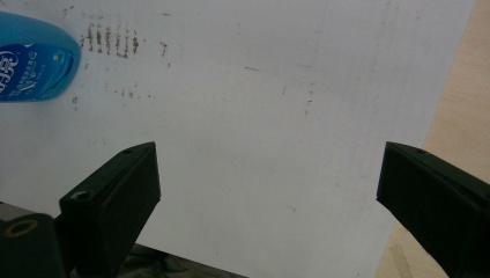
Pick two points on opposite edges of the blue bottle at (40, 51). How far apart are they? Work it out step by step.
True span: about 8.1 cm
Edges: (40, 21), (40, 100)
Apparent span = 100 - 21 = 79 px
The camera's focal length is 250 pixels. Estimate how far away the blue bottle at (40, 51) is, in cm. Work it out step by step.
Depth = focal length * true span / apparent span = 250 * 8.1 / 79 = 25.6 cm
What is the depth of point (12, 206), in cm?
36.5
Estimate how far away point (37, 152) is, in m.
0.319
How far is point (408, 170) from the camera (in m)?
0.082
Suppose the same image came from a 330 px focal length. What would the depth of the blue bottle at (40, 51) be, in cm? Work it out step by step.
Depth = focal length * true span / apparent span = 330 * 8.1 / 79 = 33.8 cm
